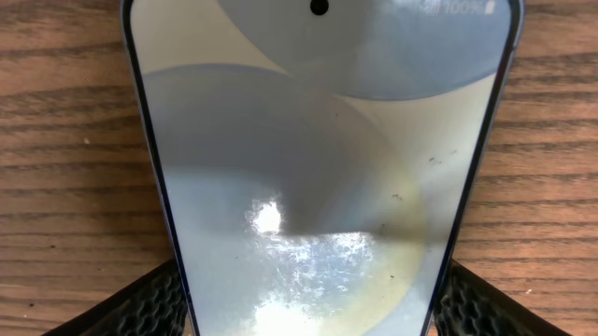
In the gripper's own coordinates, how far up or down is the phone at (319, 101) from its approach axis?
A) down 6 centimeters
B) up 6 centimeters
B)
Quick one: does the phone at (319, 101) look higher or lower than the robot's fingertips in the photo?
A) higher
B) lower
A)
